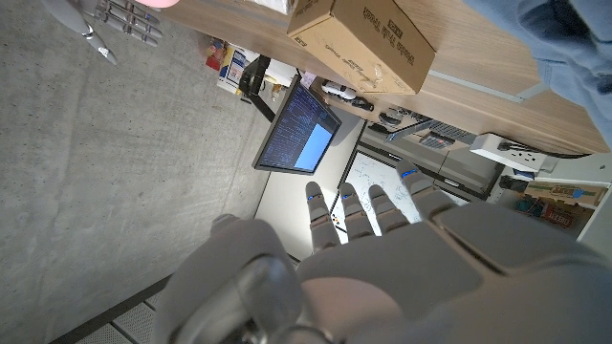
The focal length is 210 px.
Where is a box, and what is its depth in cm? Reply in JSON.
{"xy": [358, 33], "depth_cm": 28.3}
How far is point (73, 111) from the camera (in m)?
0.806
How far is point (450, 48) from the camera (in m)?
0.329
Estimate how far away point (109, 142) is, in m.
0.955
